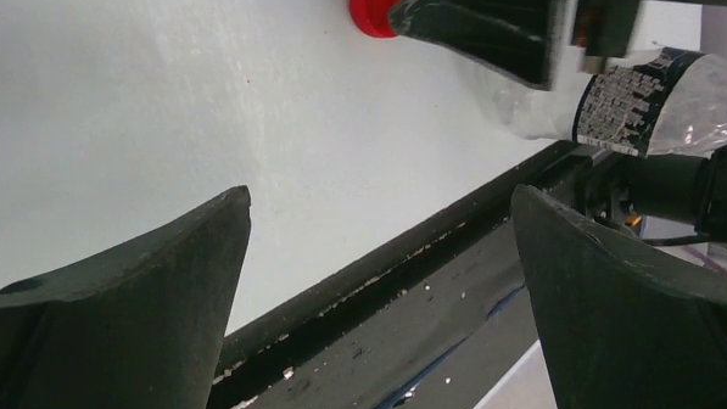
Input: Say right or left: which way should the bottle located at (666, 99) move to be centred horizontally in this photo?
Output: Left
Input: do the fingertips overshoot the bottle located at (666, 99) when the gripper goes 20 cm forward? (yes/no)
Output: Yes
